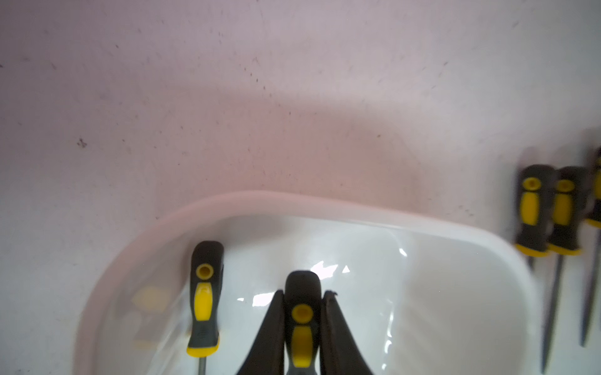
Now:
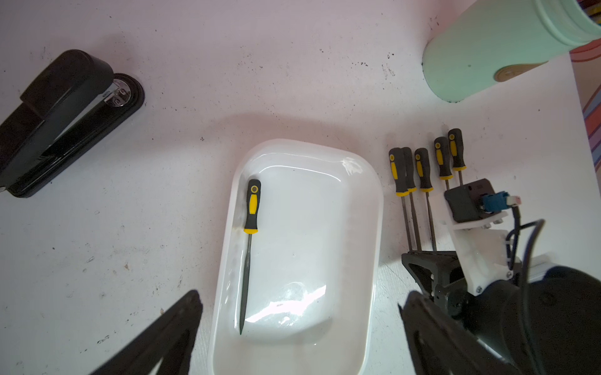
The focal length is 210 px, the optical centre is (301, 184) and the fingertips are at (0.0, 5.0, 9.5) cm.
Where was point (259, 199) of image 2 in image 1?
[219, 286]
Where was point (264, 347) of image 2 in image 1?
out of view
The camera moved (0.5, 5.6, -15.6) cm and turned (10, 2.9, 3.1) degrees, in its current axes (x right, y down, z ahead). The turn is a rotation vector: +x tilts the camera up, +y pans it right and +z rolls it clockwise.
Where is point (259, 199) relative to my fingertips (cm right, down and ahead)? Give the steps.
Match in image 1: (219, 286)
Lens distortion: small
Without the rotation = (219, 286) rotated by (-10, -2.9, -3.1) degrees = (204, 345)
Parallax in y = 345 - 199 = 146 px
Pixels from centre = 345 - 184 = 161 px
Depth = (focal length · move down - pixels from centre · move ahead) / parallax = (210 · 5.6 - 161 · (-15.6)) / 146 = (1176 - (-2511.6)) / 146 = 3687.6 / 146 = 25.3 cm
Right of the camera = (x - centre x) · depth / focal length = (259 - 301) · 25.3 / 210 = -5.1 cm
Down from the camera = (y - centre y) · depth / focal length = (199 - 184) · 25.3 / 210 = 1.8 cm
From the fingertips = (right, down, depth) - fingertips = (-5.1, 1.8, 25.3) - (0.0, 5.0, 9.5) = (-5.1, -3.2, 15.8) cm
If I closed now, would that point be between the fingertips? no
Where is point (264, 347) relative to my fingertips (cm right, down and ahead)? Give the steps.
Match in image 1: out of view, so can't triangulate
Depth by eye ≈ 25.3 cm
Right of the camera ≈ -4.5 cm
Down from the camera ≈ 18.4 cm
From the fingertips = (right, down, depth) - fingertips = (-4.5, 18.4, 25.3) - (0.0, 5.0, 9.5) = (-4.5, 13.4, 15.8) cm
If I closed now, would that point be between the fingertips? no
